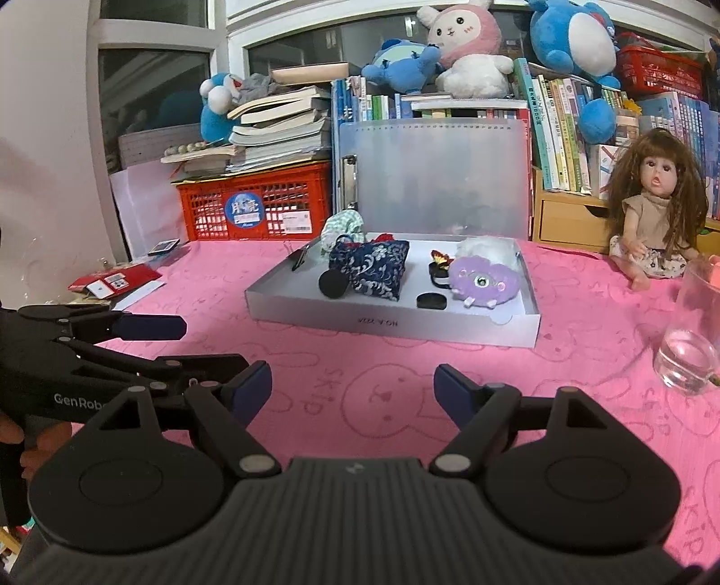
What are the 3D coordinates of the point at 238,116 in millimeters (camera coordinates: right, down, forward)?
(-228, -332, 568)

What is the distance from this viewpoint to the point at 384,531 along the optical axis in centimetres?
4.0

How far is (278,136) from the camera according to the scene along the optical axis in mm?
564

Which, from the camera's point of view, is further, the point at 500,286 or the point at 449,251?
the point at 449,251

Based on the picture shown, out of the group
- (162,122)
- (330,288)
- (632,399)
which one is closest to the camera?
(632,399)

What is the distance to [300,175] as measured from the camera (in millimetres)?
588

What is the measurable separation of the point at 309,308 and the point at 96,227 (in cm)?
51.4

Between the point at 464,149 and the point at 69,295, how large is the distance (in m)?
0.737

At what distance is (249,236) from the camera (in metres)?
0.688

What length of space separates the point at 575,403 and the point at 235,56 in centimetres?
105.3

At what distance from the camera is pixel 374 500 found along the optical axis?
0.047m

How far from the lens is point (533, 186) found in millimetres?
496

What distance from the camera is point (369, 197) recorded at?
569 millimetres

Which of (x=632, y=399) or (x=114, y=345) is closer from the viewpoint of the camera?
(x=632, y=399)

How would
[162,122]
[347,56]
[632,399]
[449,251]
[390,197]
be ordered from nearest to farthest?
1. [632,399]
2. [449,251]
3. [390,197]
4. [162,122]
5. [347,56]

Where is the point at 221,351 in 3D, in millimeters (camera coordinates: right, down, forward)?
(-135, 65, 315)

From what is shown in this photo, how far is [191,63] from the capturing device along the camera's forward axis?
2.221ft

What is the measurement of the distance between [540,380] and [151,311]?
47.2cm

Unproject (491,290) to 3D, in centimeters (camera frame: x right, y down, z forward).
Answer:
(14.1, 0.4, 32.9)

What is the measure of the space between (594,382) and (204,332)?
39.3 centimetres

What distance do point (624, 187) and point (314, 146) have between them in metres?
0.529

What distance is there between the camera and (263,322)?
0.359 metres

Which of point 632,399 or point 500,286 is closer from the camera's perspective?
point 632,399
